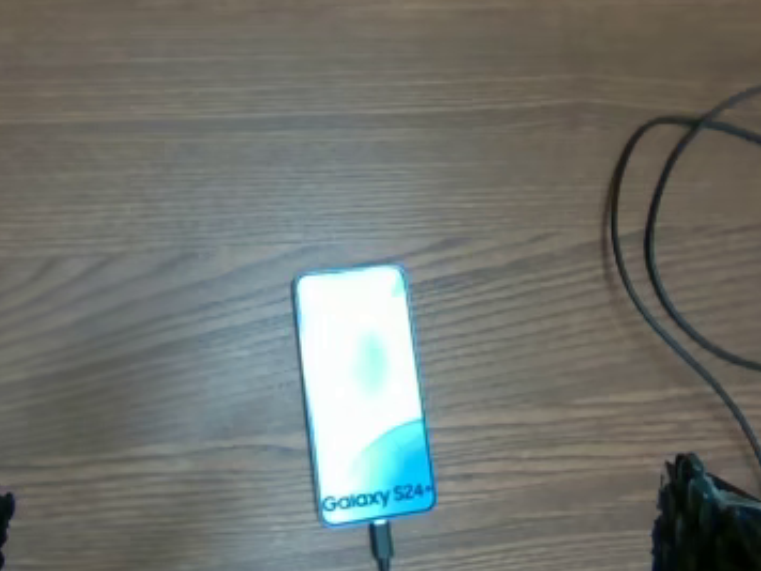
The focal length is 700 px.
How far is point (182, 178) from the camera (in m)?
0.459
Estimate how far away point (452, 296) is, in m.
0.480
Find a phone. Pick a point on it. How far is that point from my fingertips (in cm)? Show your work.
Where the fingertips would meet: at (330, 501), depth ≈ 9.5 cm
Phone: at (351, 304), depth ≈ 45.5 cm
Forward = object depth - fingertip depth = 45.5 - 9.5 = 36.0 cm
Right of the fingertips ≈ 1.0 cm
Down from the fingertips ≈ -0.2 cm
Total distance = √(forward² + right² + down²) = √(36.0² + 1.0² + (-0.2)²) = 36.0 cm
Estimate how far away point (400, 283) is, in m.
0.464
